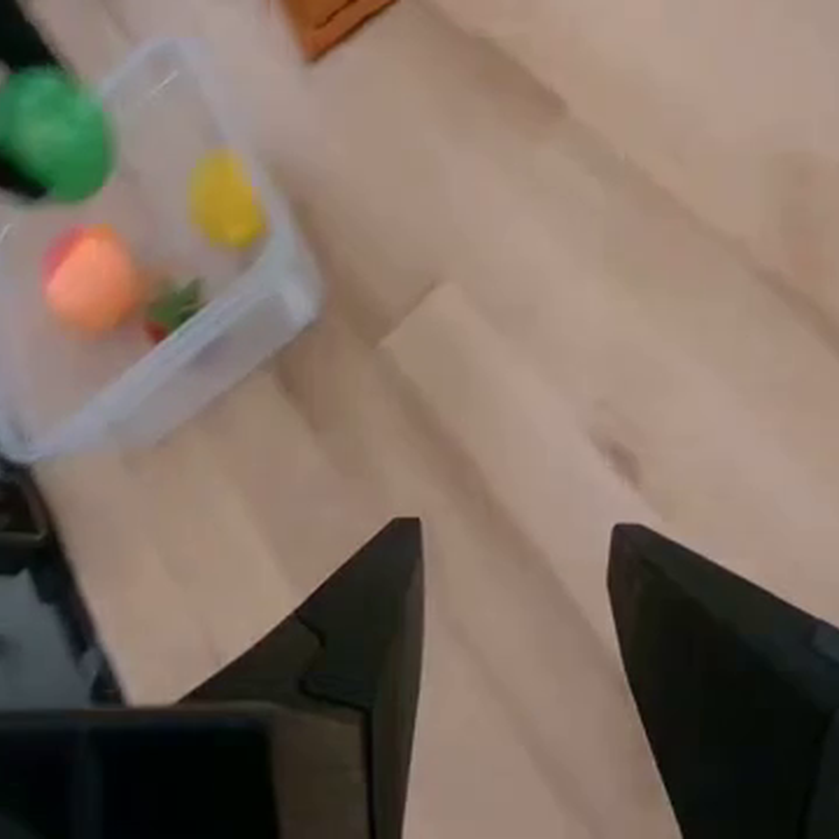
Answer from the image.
### Along the camera's left-right direction, which way would the small yellow fruit near (229, 217) have to move to get farther from the green ball: left or right?
right

### If we want the small yellow fruit near (229, 217) and the green ball less likely to touch, which way should the green ball be nudged sideways in the picture, left or right?
left

